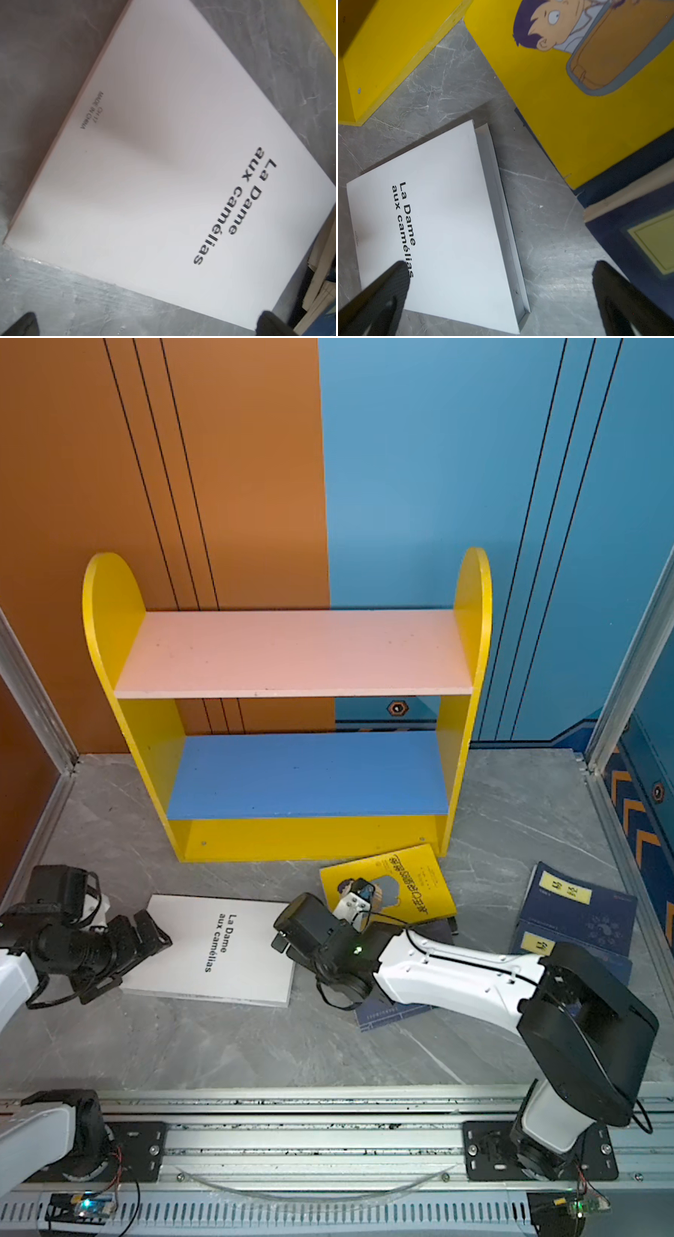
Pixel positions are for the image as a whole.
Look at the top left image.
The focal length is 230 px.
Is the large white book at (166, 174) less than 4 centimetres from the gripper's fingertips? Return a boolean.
False
